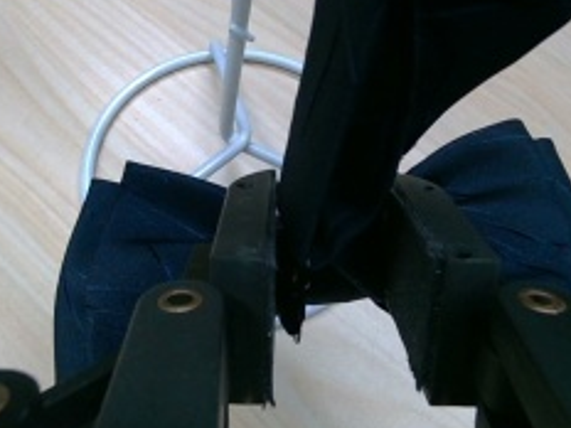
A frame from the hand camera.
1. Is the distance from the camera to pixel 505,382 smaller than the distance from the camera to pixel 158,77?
yes
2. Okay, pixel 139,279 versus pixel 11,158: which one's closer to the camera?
pixel 139,279
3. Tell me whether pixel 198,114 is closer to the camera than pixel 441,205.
no
